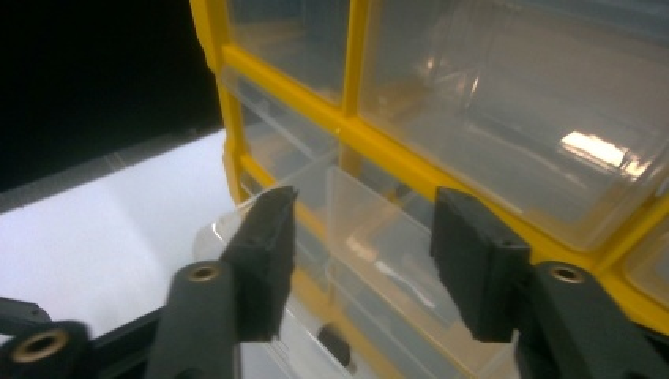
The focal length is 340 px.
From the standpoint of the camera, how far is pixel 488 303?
0.248 ft

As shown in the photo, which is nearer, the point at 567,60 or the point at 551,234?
the point at 567,60

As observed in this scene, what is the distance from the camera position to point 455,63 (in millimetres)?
129

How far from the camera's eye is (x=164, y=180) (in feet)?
1.454

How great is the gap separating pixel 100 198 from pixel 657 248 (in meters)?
0.494

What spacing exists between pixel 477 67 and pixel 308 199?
106mm

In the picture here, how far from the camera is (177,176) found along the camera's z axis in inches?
17.68

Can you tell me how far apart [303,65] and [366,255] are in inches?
4.46

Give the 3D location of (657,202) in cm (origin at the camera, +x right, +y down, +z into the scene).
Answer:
(9.4, 0.4, 9.9)

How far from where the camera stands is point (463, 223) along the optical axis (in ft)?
0.278

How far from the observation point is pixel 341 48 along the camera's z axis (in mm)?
166

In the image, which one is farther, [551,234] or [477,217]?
[551,234]

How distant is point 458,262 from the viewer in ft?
0.286

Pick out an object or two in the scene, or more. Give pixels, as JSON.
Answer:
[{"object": "pulled-out clear drawer", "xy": [371, 261]}]

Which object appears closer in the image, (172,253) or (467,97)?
(467,97)

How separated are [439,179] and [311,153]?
0.077 m

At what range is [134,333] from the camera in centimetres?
6.2

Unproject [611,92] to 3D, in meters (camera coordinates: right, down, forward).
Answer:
(0.081, -0.028, 0.099)
